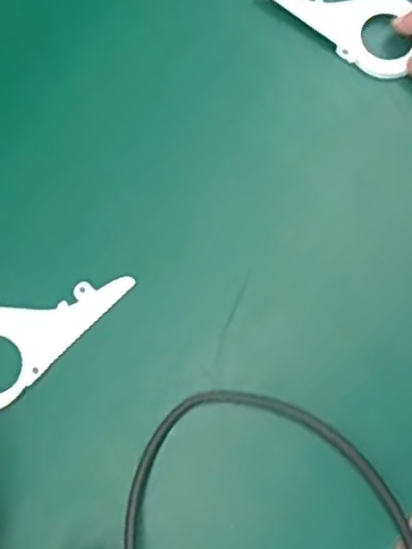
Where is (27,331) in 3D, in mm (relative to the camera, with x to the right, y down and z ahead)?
(-83, 26, 360)

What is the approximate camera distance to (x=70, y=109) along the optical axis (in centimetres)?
38.6

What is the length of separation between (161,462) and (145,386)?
0.04 meters

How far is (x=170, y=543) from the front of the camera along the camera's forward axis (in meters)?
0.35

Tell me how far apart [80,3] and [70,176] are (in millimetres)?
98

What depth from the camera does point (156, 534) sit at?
34.5cm

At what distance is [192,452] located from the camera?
0.35m

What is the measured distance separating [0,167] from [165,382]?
14.0 centimetres

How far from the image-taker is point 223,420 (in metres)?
0.36

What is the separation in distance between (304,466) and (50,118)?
216 mm

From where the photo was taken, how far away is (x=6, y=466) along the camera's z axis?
1.129ft

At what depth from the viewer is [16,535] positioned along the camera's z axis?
33.7 cm

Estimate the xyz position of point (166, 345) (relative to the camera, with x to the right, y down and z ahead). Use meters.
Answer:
(-0.019, 0.033, 0.360)

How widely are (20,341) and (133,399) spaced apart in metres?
0.06

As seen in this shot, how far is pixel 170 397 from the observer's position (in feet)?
1.17

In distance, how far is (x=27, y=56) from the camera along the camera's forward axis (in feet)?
1.30

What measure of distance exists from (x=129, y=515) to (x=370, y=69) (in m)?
0.24

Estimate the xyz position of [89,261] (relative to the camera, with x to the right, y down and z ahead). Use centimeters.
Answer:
(-5.6, -0.7, 36.7)
